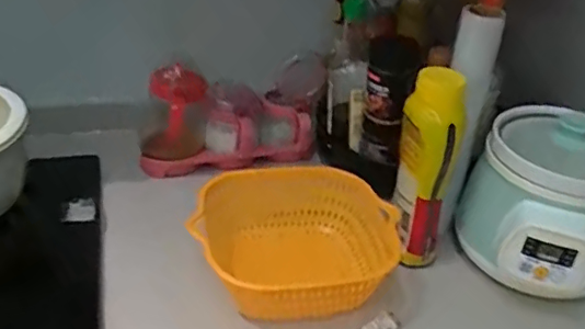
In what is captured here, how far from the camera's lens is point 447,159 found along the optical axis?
0.720m

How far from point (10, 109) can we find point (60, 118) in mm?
332

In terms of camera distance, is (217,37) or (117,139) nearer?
(117,139)

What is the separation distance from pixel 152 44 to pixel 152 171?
0.966 ft

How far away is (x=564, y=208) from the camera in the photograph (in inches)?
27.45

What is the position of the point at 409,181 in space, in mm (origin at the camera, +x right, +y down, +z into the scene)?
(143, 21, 763)

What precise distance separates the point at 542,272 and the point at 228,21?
82.7 centimetres

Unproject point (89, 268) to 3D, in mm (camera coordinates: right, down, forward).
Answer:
(-258, 131, 788)

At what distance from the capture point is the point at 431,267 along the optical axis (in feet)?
2.655

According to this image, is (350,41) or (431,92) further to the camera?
(350,41)

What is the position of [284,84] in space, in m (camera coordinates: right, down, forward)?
(-0.013, -0.124, 0.971)

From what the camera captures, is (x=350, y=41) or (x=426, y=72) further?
(x=350, y=41)

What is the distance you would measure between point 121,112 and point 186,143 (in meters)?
0.183

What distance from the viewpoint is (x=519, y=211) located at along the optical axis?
71.3 centimetres

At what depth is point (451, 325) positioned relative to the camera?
0.763 m

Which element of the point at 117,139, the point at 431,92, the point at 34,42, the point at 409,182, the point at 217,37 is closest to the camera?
the point at 431,92

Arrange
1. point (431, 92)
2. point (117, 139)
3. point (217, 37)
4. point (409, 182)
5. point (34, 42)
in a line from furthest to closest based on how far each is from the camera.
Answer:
point (217, 37), point (117, 139), point (34, 42), point (409, 182), point (431, 92)

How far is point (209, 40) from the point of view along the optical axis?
1.303m

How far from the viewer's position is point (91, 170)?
2.968 feet

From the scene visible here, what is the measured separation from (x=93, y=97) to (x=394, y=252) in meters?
0.631

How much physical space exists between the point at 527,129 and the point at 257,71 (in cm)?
81.7

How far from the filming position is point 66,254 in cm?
77.6

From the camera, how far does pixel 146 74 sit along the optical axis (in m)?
1.187
